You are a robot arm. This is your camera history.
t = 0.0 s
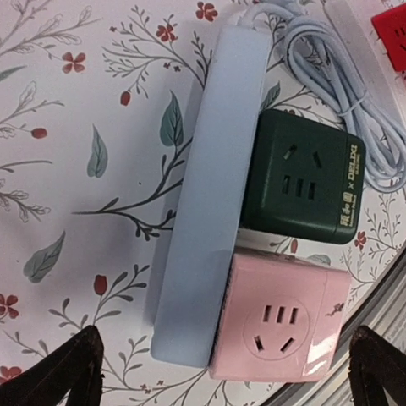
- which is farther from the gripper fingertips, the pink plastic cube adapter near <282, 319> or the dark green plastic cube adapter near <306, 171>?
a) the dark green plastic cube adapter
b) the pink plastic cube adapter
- a
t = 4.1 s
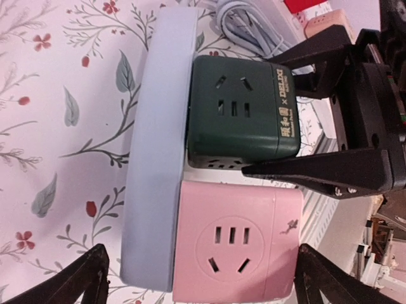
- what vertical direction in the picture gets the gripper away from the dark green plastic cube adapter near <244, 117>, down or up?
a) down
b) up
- a
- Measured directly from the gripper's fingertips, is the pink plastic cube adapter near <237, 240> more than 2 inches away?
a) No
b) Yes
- a
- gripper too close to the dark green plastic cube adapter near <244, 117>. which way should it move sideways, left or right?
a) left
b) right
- a
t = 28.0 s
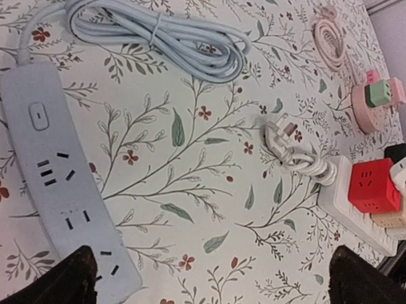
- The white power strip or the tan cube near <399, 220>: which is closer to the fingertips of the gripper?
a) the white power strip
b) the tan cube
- a
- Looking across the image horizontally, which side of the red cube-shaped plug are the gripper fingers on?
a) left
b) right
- a
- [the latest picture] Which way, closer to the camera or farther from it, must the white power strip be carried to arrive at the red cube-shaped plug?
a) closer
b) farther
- b
